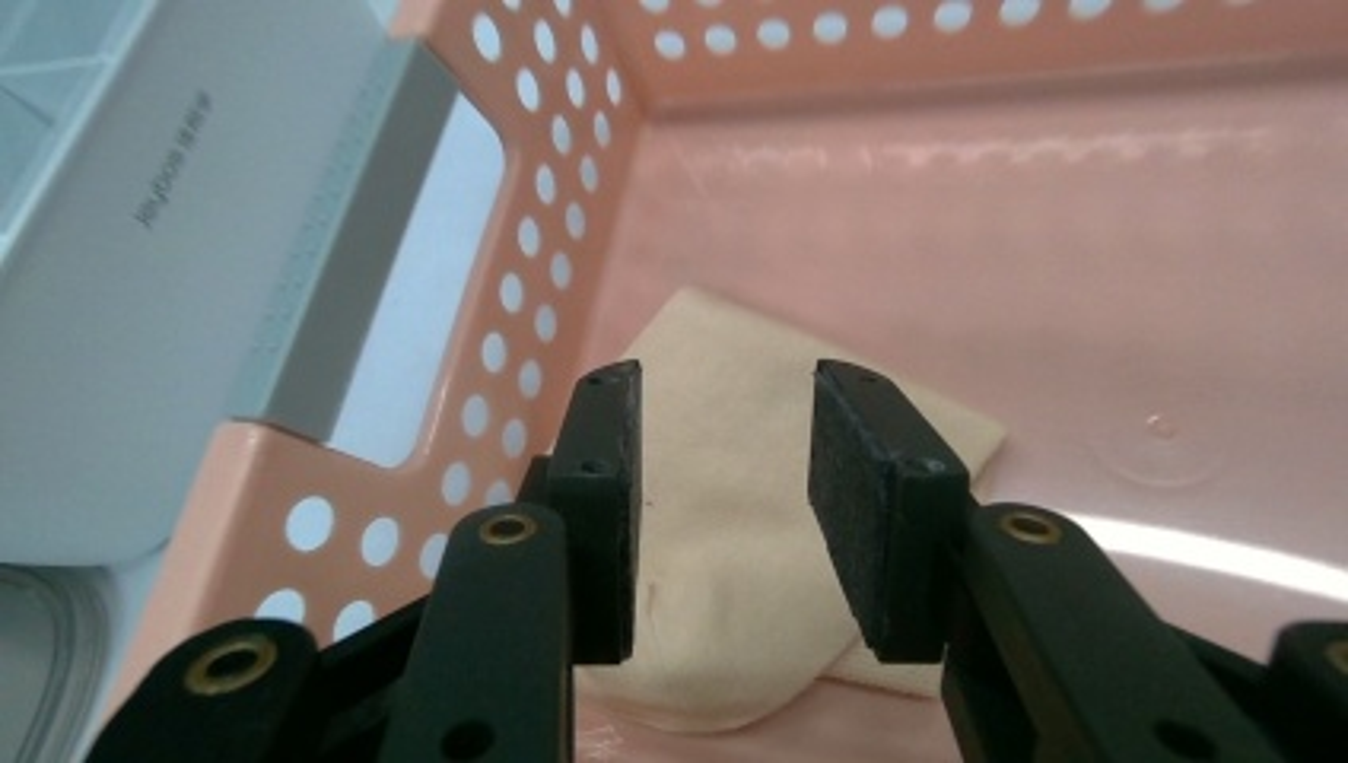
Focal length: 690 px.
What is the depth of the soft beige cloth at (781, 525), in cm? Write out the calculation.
True span ≈ 8.6 cm
Opposite edges: (751, 720), (811, 340)
Span in the image = √((811 - 751)² + (720 - 340)²) = 385 px
Distance from the camera = focal length · true span / span in the image = 690 · 8.6 / 385 = 15.4 cm
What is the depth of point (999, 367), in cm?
15.6
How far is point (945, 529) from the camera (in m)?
0.074
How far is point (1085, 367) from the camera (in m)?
0.151
